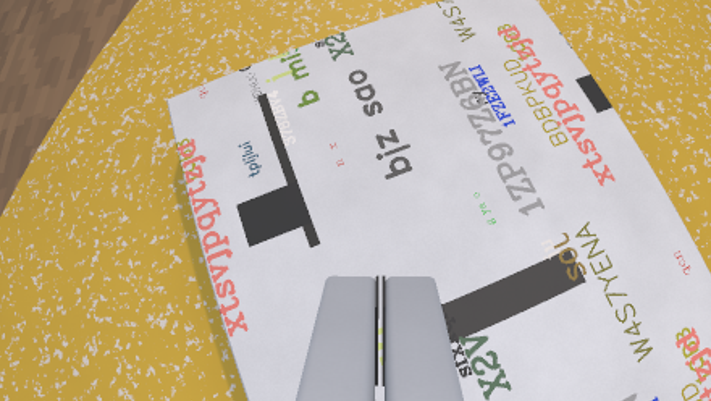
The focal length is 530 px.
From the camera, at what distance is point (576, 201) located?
0.21 metres

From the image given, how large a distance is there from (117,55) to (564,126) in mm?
270

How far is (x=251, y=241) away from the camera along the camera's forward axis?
220 millimetres

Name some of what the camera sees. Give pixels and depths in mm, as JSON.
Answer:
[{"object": "box", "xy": [477, 207], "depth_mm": 216}]

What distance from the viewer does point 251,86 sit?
252 mm

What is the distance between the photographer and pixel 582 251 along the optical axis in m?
0.20

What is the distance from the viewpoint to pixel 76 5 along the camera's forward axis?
1369mm

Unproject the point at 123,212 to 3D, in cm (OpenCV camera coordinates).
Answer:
(-12.4, 0.6, 26.6)

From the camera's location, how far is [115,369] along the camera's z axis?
233mm

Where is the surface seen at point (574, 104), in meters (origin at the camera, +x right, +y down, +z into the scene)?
(0.102, -0.045, 0.232)

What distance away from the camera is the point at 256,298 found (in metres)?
0.21

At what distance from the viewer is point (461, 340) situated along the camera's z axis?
195mm
